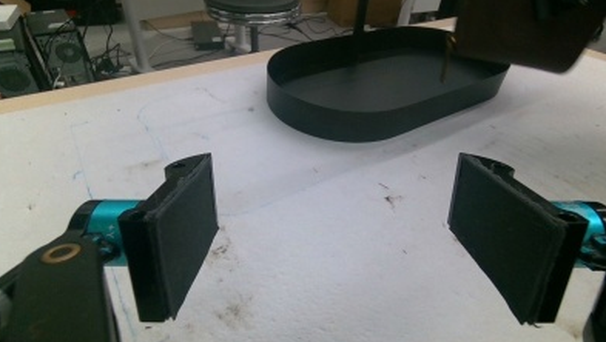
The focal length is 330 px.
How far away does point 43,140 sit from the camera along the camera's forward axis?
255 mm

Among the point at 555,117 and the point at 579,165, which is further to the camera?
the point at 555,117

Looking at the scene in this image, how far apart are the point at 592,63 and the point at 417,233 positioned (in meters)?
0.48

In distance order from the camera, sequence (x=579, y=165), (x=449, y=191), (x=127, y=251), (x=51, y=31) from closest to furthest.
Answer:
(x=127, y=251) → (x=449, y=191) → (x=579, y=165) → (x=51, y=31)

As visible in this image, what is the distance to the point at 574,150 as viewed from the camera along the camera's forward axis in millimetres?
294

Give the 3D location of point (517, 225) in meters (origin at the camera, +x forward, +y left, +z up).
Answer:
(0.077, -0.050, -0.013)

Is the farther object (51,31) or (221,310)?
(51,31)

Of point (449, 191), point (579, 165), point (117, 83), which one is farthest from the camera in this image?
point (117, 83)

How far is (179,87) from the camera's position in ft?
1.11

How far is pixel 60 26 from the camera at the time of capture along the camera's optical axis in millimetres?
1231

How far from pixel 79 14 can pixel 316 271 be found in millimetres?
2541

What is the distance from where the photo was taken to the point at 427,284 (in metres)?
0.18

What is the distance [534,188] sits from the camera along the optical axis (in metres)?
0.25

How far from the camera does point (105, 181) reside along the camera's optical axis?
226 millimetres

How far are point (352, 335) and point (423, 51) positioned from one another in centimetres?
40.7

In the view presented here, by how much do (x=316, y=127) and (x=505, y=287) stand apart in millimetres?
208

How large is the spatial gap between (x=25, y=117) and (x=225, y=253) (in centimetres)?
23.1

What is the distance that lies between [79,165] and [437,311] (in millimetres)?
249

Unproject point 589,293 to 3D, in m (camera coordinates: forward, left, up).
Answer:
(0.183, -0.158, -0.067)

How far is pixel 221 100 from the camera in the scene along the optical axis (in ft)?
1.05

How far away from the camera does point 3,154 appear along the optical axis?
240mm

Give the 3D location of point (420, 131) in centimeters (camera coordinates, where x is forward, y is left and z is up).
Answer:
(30.1, -10.6, 3.5)

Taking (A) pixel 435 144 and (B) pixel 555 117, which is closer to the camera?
(A) pixel 435 144
